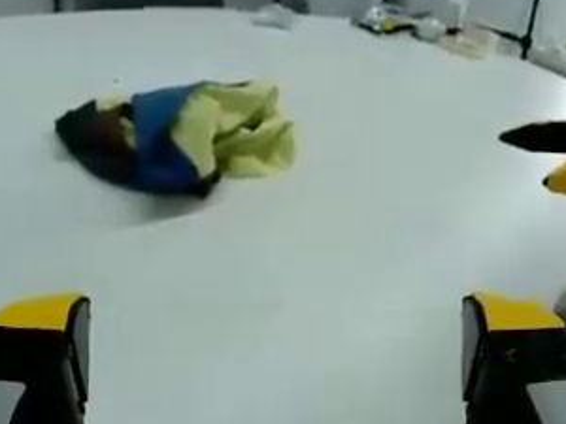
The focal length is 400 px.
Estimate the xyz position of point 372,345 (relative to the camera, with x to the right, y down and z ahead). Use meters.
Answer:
(0.059, 0.091, 0.253)

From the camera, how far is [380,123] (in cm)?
57.6

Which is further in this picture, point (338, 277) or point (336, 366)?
point (338, 277)

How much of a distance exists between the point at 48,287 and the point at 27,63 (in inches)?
19.70

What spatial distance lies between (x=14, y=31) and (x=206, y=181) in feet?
2.389

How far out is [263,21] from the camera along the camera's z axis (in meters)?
1.067

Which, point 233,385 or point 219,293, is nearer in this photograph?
point 233,385

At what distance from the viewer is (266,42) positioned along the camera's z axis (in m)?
0.890

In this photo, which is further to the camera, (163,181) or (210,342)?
(163,181)

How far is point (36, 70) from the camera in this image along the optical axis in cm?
51.7

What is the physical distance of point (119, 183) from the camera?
1.126 feet

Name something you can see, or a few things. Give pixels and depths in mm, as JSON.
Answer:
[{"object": "white table", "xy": [283, 291], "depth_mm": 282}]

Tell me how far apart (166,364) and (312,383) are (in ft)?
0.275

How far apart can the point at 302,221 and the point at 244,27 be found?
832 millimetres

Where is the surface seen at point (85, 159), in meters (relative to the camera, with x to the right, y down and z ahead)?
(-0.193, -0.045, 0.358)

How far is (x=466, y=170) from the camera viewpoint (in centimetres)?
49.3

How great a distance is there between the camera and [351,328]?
263 millimetres

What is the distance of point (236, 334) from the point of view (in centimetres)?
24.5
